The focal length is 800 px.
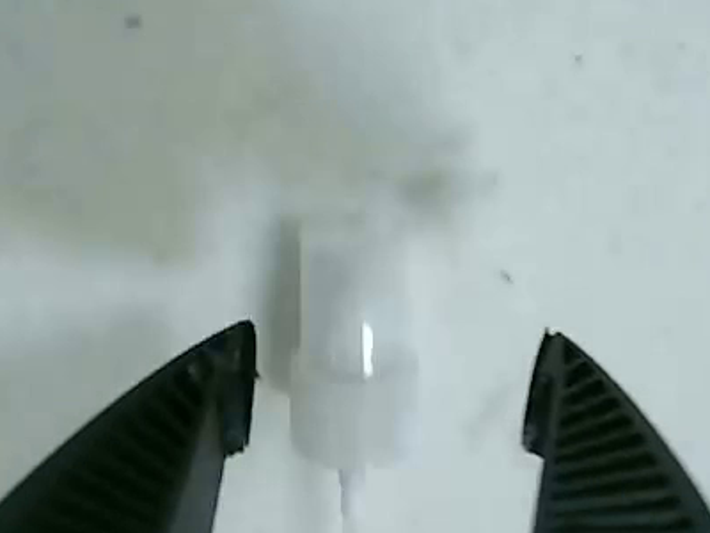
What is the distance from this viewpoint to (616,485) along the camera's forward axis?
0.096m

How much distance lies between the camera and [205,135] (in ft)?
0.435

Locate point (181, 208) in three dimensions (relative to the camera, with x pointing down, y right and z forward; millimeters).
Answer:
(-10, -30, 137)

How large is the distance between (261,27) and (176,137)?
2.3 cm

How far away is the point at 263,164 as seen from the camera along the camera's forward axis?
137mm

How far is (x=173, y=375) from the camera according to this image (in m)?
0.121

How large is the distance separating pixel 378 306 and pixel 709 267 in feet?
0.222

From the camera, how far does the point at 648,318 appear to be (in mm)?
164

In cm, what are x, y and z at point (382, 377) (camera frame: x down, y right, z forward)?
(2.1, 0.5, 14.9)

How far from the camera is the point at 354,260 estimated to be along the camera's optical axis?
0.143 m

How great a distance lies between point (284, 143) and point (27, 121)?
4.2 centimetres

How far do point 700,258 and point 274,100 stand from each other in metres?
0.090

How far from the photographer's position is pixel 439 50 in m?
0.136

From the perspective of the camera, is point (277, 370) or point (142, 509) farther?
point (277, 370)

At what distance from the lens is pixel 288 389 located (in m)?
0.156

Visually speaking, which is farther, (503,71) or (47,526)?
(503,71)

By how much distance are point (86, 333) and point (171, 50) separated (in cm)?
5.3

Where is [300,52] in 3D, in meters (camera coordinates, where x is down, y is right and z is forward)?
(-0.035, -0.009, 0.131)

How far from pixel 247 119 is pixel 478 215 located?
0.046 m

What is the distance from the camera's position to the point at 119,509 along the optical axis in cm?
9.4

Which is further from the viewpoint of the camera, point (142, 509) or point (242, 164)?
point (242, 164)
